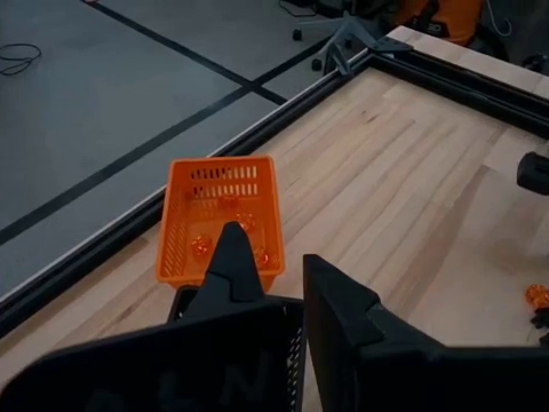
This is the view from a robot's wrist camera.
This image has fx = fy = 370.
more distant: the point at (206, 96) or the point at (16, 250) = point at (206, 96)
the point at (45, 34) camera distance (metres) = 2.57
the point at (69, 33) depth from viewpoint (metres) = 2.59
